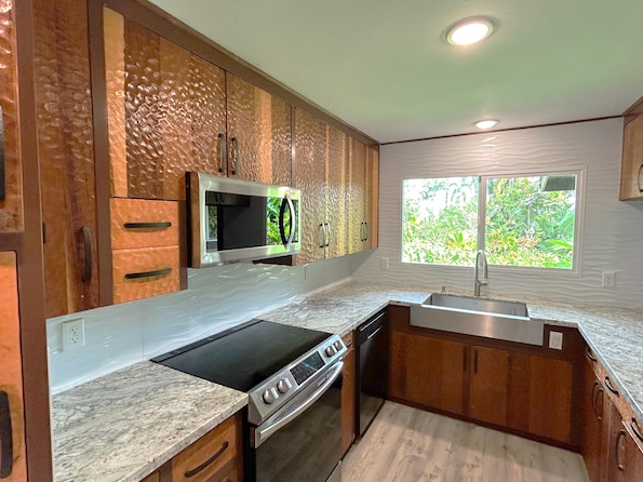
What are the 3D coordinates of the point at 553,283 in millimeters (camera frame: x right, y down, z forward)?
(1911, 351, 2647)

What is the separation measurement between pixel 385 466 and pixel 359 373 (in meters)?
0.58

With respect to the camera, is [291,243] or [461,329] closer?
[291,243]

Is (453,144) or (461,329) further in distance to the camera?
(453,144)

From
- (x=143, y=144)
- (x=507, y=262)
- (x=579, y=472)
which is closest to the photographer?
(x=143, y=144)

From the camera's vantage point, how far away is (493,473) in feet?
6.59

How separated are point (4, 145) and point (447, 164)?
3017 mm

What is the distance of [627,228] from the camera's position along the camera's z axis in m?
2.38

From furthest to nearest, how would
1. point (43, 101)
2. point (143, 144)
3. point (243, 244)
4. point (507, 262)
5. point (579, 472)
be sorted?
point (507, 262), point (579, 472), point (243, 244), point (143, 144), point (43, 101)

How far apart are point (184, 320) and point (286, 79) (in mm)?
1423

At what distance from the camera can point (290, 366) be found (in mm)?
1485

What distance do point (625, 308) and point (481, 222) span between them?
1.18 meters

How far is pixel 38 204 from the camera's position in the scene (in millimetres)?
652

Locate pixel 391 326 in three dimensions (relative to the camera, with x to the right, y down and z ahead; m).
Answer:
(0.58, 0.71, 2.69)

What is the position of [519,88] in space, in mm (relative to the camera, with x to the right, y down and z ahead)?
(1135, -877, 1850)

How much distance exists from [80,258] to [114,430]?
56 centimetres

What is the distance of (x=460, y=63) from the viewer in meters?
1.56

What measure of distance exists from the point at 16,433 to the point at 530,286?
3148 mm

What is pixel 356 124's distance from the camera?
2.62 m

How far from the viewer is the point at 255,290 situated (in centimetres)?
225

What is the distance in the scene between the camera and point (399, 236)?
3280 millimetres

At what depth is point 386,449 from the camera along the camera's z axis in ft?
7.35
